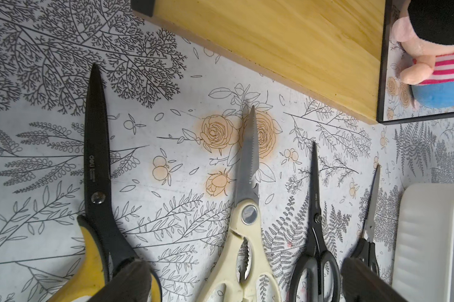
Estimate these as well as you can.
### How far does the TCP still need to travel forward to reach the level of the scissors seen at [105, 241]?
~25 millimeters

### Would lining up on the scissors seen at [105, 241] mean heading right?
No

